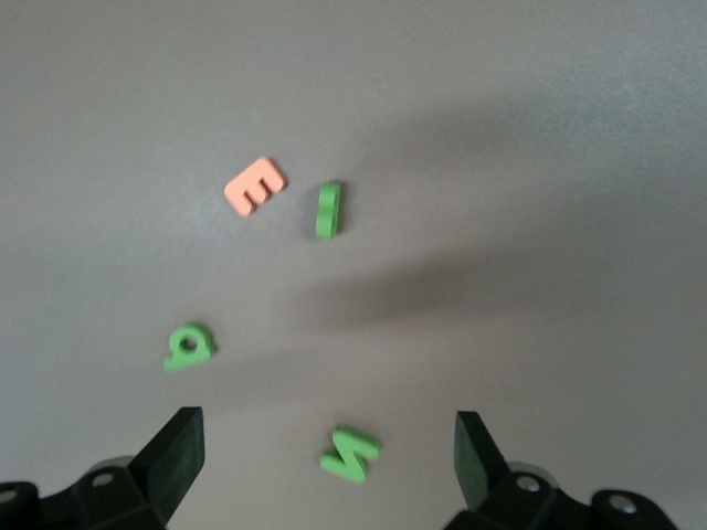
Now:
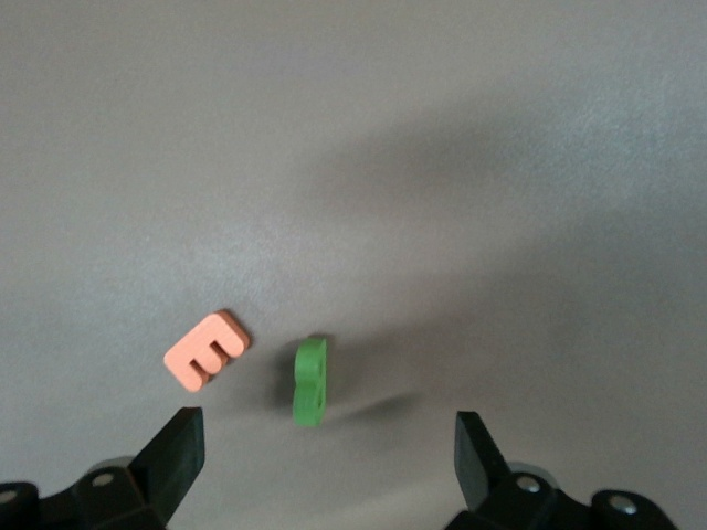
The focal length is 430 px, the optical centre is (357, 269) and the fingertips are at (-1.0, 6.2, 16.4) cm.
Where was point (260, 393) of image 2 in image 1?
[290, 222]
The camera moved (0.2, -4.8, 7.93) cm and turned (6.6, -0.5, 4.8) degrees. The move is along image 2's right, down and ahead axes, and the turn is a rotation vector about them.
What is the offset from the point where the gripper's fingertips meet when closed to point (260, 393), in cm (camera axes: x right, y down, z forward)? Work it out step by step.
Same point in image 1: (290, 222)
Lens distortion: small
Corrected for the turn = (290, 222) rotated by (-6.6, 0.5, -4.8) degrees = (293, 277)
Disparity in y = 277 − 393 = -116 px
Pixels from centre = 277 − 269 = 8 px
Depth = (focal length × move down − pixels from centre × move ahead) ÷ disparity = (430 × (-4.8) − 8 × 7.93) ÷ (-116) = (-2064 − 63.44) ÷ (-116) = -2127.44 ÷ (-116) = 18.3 cm
Right of the camera = (x − centre x) × depth ÷ focal length = (260 − 357) × 18.3 ÷ 430 = -4.1 cm
Down from the camera = (y − centre y) × depth ÷ focal length = (393 − 269) × 18.3 ÷ 430 = 5.3 cm
From the fingertips = (right, down, depth) − fingertips = (-4.1, 5.3, 18.3) − (-1.0, 6.2, 16.4) = (-3.1, -0.9, 1.9) cm
Between the fingers? no
